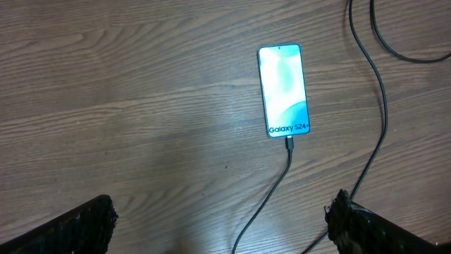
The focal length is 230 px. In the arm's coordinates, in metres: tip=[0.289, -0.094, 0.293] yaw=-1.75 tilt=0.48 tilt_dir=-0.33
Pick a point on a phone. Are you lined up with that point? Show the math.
Phone: pixel (279, 56)
Where the gripper would land: (210, 150)
Error right in the picture ≈ 0.116 m
Error up in the picture ≈ 0.163 m
Picture right, in the arm's axes = (cos(yaw), sin(yaw)) = (cos(-1.75), sin(-1.75)) = (-0.178, -0.984)
Picture up, in the arm's axes = (-sin(yaw), cos(yaw)) = (0.984, -0.178)
Move = error right × picture right + error up × picture up = 0.116 × (-0.178, -0.984) + 0.163 × (0.984, -0.178) = (0.140, -0.143) m
New position = tip + move = (0.289, -0.094) + (0.140, -0.143) = (0.429, -0.237) m
Distance to move = √(0.140² + (-0.143)²) = 0.200 m
Lined up (within 0.02 m)? 0.200 ≥ 0.02, so no
